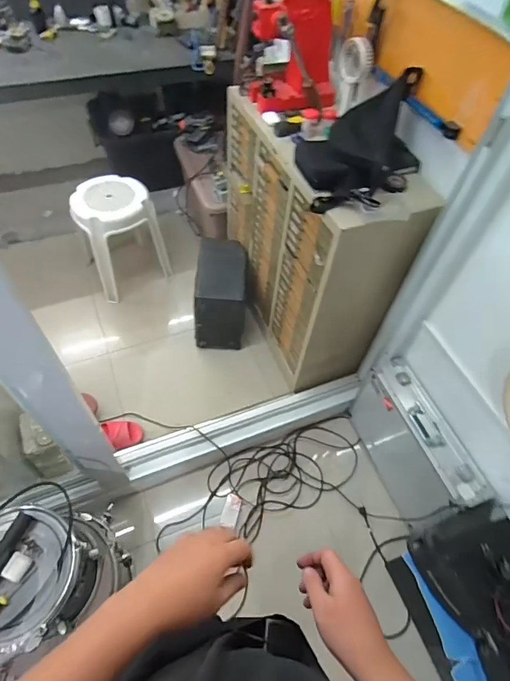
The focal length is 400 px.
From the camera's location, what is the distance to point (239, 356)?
195.1 cm

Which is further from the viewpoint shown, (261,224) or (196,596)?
(261,224)

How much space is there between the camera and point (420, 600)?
47.43 inches

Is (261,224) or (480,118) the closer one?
(480,118)

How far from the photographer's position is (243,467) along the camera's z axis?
1.578 metres

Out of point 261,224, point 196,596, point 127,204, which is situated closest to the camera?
point 196,596

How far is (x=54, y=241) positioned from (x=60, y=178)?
47.0 centimetres

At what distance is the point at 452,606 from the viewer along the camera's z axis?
107.3 cm

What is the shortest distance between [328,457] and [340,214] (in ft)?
3.279

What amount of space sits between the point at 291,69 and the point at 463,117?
0.596 meters

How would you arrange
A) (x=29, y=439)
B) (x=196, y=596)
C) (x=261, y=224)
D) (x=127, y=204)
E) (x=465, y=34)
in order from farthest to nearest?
(x=127, y=204) > (x=261, y=224) > (x=29, y=439) > (x=465, y=34) > (x=196, y=596)

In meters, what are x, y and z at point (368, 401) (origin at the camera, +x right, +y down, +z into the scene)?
(0.459, 0.246, 1.635)

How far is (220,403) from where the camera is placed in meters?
1.966

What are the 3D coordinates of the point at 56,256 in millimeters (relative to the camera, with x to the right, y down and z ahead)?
(-1087, -459, 2219)

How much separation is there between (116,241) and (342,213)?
4.707 ft

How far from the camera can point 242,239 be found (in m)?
1.781

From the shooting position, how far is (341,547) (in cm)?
146.1

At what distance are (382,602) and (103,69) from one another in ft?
8.322

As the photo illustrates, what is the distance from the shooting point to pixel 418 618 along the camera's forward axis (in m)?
1.224

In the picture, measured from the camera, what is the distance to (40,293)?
7.391 feet

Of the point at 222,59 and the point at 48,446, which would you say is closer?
the point at 48,446

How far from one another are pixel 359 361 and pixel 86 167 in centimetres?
196.5

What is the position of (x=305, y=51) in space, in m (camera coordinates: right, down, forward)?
(0.162, -0.929, 1.303)
